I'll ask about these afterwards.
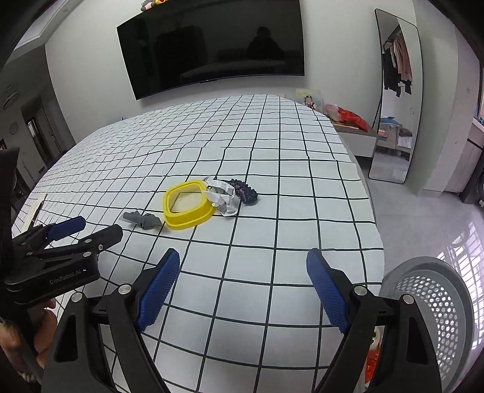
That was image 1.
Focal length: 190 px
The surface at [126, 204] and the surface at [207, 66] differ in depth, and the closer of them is the surface at [126, 204].
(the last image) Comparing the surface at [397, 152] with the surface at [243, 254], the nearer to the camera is the surface at [243, 254].
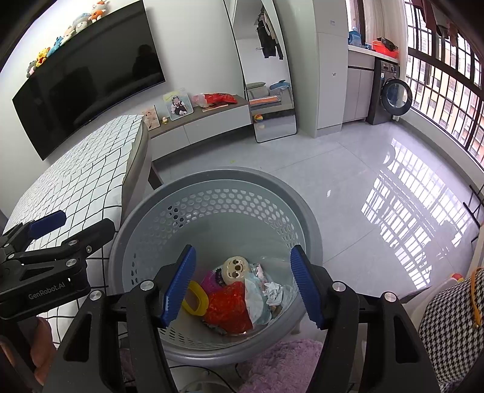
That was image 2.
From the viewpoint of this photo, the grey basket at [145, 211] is 25.7 centimeters away.
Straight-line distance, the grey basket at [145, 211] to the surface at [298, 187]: 104.9 centimeters.
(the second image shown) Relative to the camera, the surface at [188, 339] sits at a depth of 19.1 centimeters.
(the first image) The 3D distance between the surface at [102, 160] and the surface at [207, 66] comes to 109.4 centimeters.
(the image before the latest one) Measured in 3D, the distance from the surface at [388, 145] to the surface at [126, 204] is 162.4 centimeters.
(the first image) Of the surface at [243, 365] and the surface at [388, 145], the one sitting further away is the surface at [388, 145].
